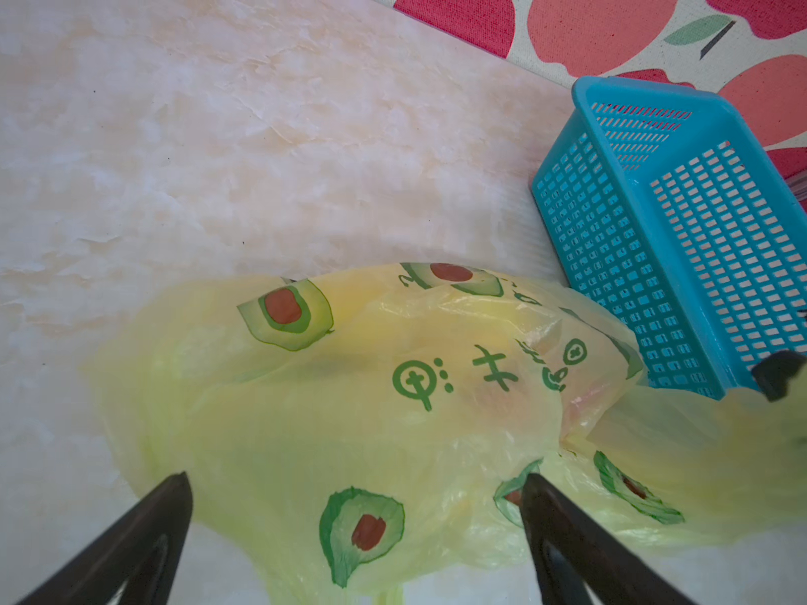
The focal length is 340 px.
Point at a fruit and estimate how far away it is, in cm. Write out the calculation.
Location: (585, 34)
Edge pixels: (530, 38), (654, 38)
Apparent size = 654 − 530 = 124 px
Physical size ≈ 16.7 cm
Depth = focal length × physical size ÷ apparent size = 340 × 16.7 ÷ 124 = 45.8 cm
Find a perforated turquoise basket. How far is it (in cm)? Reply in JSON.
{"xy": [686, 238], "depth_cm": 42.8}
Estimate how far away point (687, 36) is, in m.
0.467
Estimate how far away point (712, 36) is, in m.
0.464
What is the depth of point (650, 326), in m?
0.281
